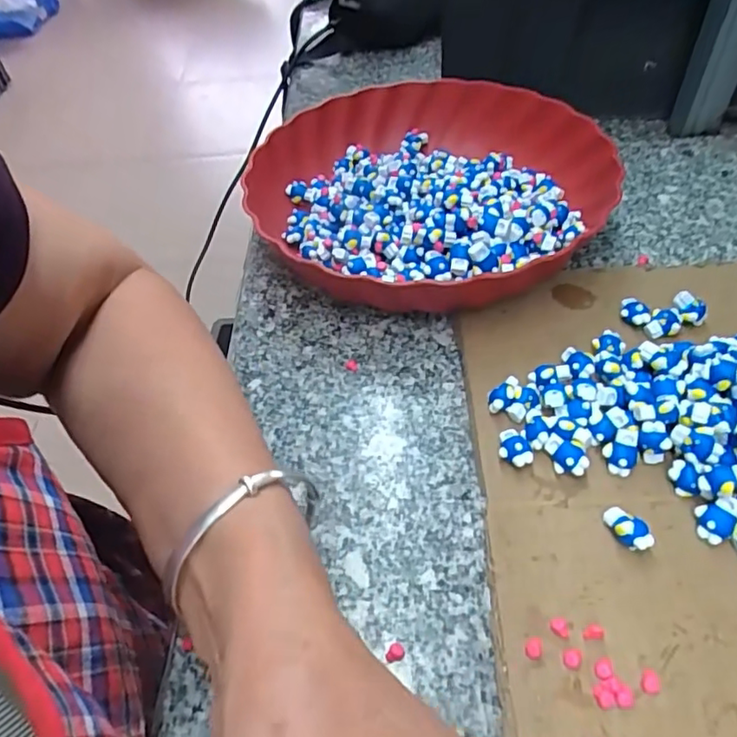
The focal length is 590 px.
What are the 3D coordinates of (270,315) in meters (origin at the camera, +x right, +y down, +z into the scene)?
(-0.064, -0.035, 0.380)

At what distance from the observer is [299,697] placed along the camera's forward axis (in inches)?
5.42

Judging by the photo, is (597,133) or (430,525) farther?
(597,133)

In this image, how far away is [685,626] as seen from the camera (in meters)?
0.24

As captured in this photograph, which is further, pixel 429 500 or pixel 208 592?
pixel 429 500

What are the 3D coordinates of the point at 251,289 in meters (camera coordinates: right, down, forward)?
(-0.079, -0.054, 0.399)

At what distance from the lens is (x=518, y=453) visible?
28.7 cm

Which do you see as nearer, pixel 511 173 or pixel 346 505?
pixel 346 505

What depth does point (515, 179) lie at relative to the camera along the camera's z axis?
1.386 feet

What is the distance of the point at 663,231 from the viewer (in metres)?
0.41

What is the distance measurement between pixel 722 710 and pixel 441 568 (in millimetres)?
116

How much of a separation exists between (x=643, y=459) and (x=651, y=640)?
85mm

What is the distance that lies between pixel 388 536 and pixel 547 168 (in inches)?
12.19

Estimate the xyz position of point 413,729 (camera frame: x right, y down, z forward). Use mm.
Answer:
(11, 86, 139)

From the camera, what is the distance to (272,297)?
1.283ft

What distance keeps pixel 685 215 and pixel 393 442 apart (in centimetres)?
28.4

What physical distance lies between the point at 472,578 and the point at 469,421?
0.09 m

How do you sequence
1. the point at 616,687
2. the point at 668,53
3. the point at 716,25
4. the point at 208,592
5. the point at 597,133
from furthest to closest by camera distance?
the point at 668,53 > the point at 716,25 > the point at 597,133 > the point at 616,687 > the point at 208,592

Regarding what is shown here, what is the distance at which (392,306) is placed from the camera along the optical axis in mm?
349

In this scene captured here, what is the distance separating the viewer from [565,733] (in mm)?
220

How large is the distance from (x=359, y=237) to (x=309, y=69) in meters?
0.42

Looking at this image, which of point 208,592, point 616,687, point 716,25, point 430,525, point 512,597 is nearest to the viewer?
point 208,592

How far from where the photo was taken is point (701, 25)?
0.46m
